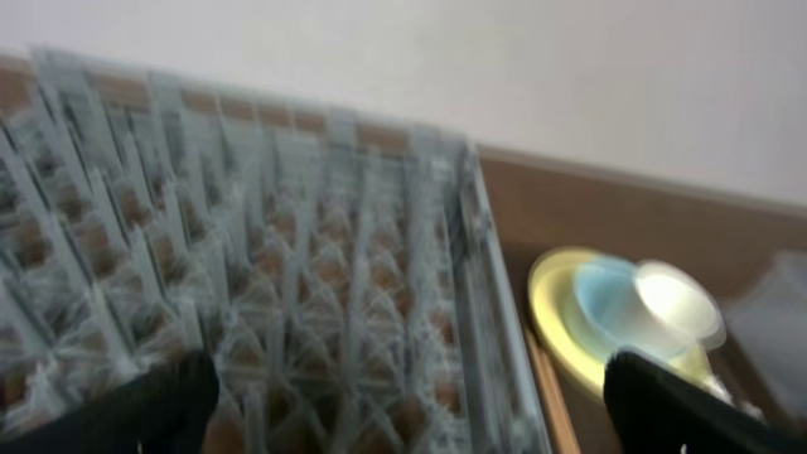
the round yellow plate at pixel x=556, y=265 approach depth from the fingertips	0.32 m
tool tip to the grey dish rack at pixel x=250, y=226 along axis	0.28 m
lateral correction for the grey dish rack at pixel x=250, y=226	Left
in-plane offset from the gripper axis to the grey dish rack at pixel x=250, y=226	0.15 m left and 0.10 m down
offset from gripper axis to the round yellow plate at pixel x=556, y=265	0.17 m right and 0.17 m down
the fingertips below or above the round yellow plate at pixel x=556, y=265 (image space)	Below
